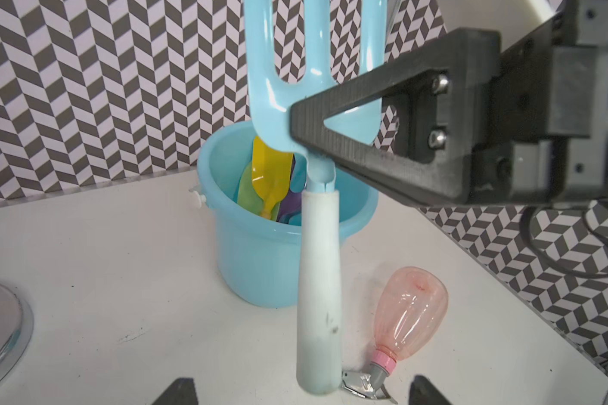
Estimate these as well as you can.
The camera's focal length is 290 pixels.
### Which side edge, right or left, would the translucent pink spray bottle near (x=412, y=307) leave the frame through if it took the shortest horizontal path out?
Right.

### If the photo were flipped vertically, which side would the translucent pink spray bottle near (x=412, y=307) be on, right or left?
Right.

